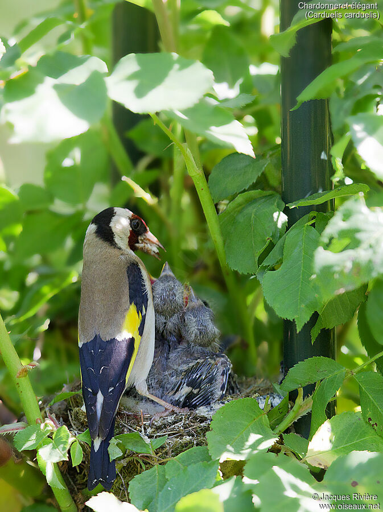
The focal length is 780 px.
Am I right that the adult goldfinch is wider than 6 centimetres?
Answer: no
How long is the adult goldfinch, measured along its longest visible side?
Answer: 13.5 centimetres
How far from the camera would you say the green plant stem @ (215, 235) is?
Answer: 32.7 centimetres
